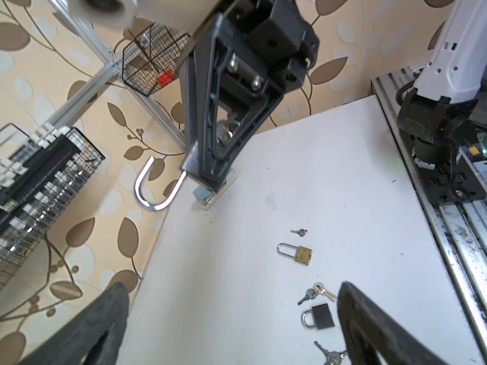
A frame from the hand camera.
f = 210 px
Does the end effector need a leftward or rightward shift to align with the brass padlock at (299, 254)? right
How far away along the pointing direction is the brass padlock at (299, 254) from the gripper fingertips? 10.2 in
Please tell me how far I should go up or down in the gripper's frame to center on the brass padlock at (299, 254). down by 9.6 in
